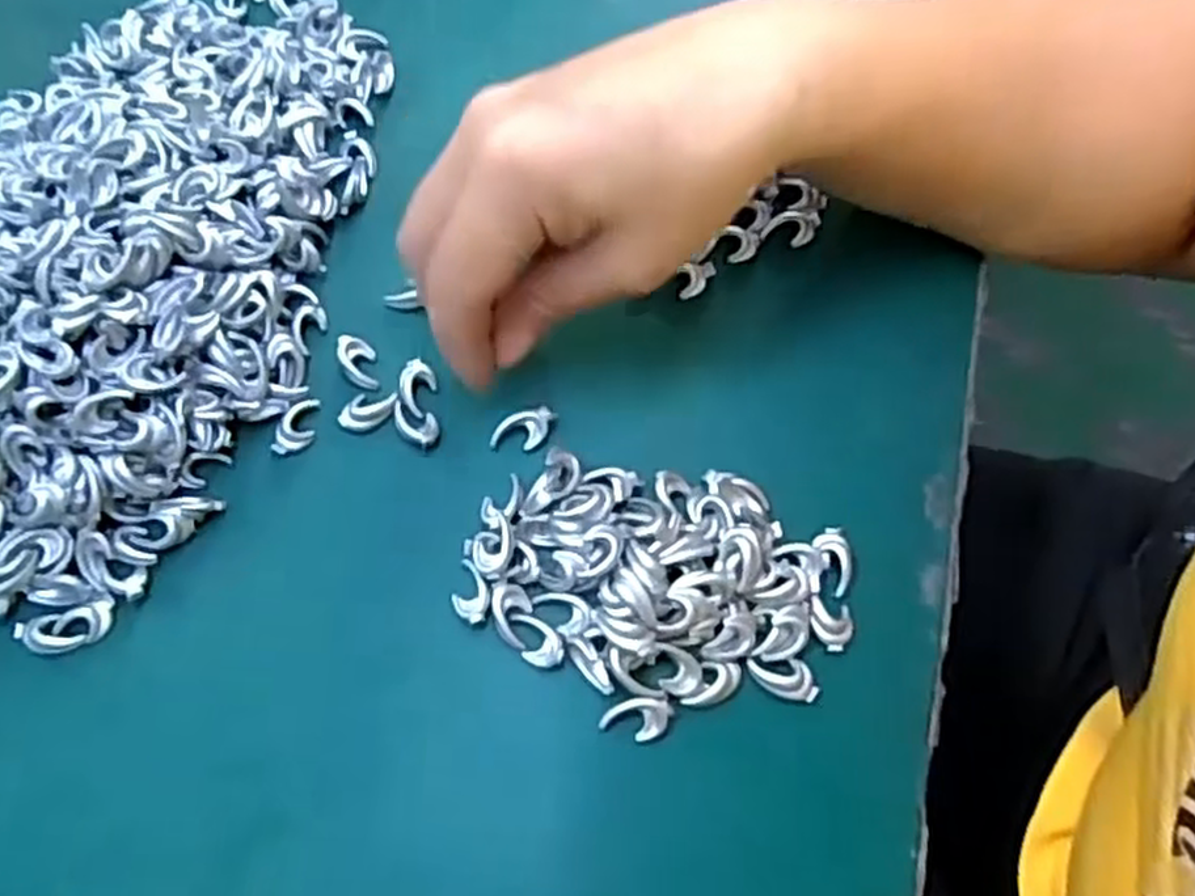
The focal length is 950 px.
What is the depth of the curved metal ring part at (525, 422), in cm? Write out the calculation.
Edges: (490, 438), (554, 423)
Physical size ~ 2.1 cm
Size in pixels = sqrt((554 - 490)**2 + (438 - 423)**2) = 66 px
Depth = focal length * physical size / size in pixels = 950 * 2.1 / 66 = 30.2 cm
